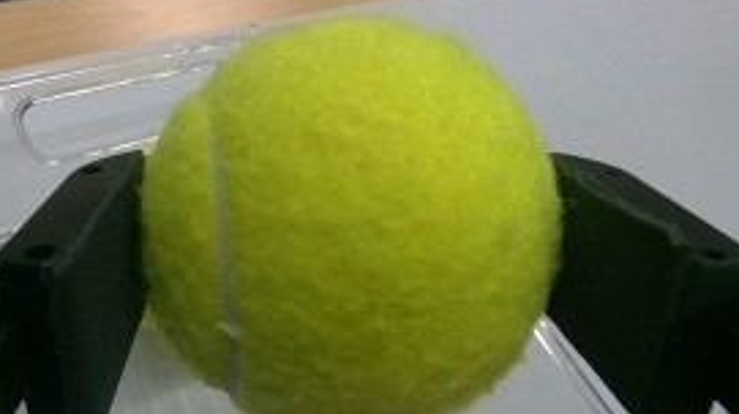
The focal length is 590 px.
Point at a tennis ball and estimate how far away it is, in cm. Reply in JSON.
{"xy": [350, 221], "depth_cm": 8.1}
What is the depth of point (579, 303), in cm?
9.8
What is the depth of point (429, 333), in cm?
8.4
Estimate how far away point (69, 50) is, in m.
0.370
